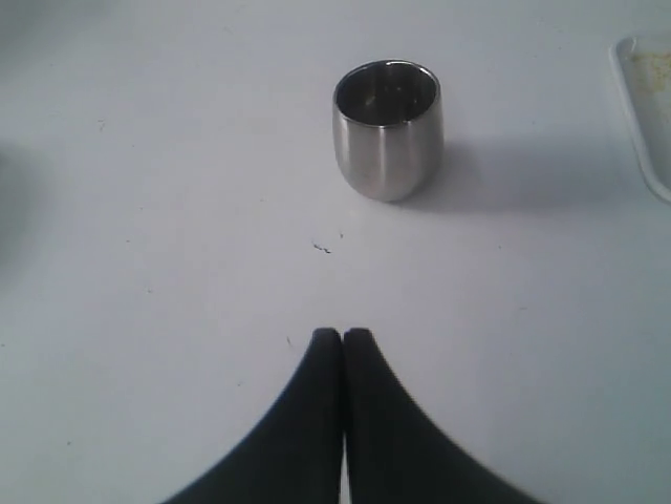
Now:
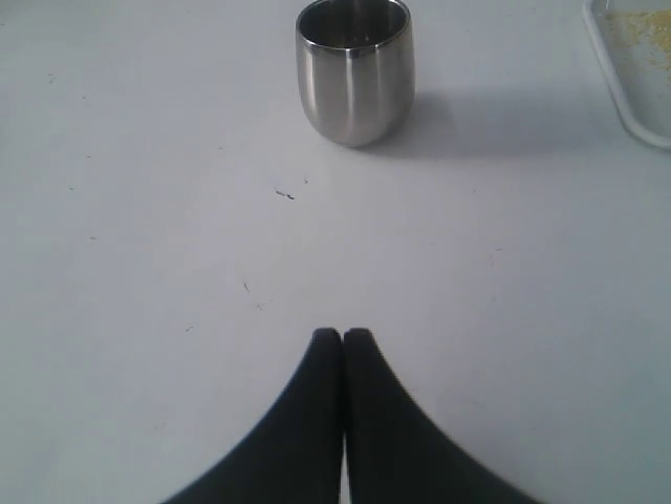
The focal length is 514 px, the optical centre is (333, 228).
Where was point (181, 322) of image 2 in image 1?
[235, 379]
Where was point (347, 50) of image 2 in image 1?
[381, 127]
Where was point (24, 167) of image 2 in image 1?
[85, 219]
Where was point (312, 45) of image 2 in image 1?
[348, 120]
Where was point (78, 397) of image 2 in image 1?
[149, 450]
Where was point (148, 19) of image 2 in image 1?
[187, 60]
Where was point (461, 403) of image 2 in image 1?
[490, 465]
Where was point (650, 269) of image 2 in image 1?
[666, 332]
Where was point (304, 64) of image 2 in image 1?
[340, 133]
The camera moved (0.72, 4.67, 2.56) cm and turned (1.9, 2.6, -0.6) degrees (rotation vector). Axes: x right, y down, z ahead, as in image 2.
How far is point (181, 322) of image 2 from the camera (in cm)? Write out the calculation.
Same point in image 1: (235, 379)
Lens distortion: small
With the camera's turn undone = (235, 379) rotated by (-1.9, -2.6, 0.6) degrees = (208, 398)
Parallax in y = 398 - 322 = 76 px
Pixels from centre = 398 - 228 = 170 px
Depth = (focal length · move down - pixels from centre · move ahead) / parallax = (514 · 4.67 - 170 · 2.56) / 76 = (2400.38 - 435.2) / 76 = 1965.18 / 76 = 25.9 cm
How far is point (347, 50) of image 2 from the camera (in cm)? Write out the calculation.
Same point in image 1: (381, 127)
Lens distortion: small
With the camera's turn undone = (381, 127) rotated by (-1.9, -2.6, 0.6) degrees = (358, 145)
Parallax in y = 145 - 50 = 95 px
Pixels from centre = 145 - 228 = -83 px
Depth = (focal length · move down - pixels from centre · move ahead) / parallax = (514 · 4.67 - (-83) · 2.56) / 95 = (2400.38 - (-212.48)) / 95 = 2612.86 / 95 = 27.5 cm
